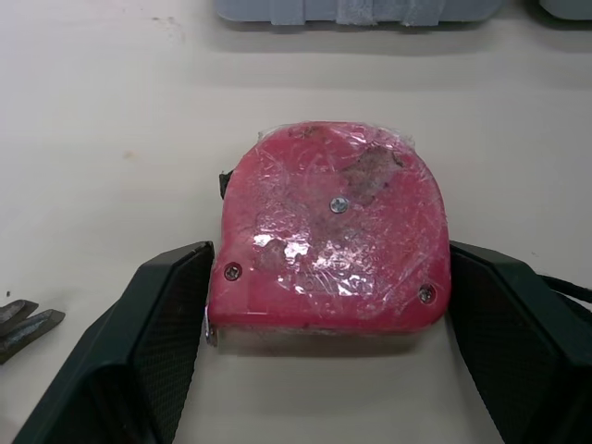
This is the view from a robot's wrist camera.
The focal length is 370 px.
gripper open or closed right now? open, fingers apart around the object
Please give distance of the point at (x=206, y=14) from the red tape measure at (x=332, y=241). 12.3cm
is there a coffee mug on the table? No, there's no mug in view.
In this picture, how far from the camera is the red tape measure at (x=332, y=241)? 8.5cm
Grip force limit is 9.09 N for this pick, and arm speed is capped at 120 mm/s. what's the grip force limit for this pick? 9.09 N
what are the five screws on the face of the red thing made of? only three screws visible, not five
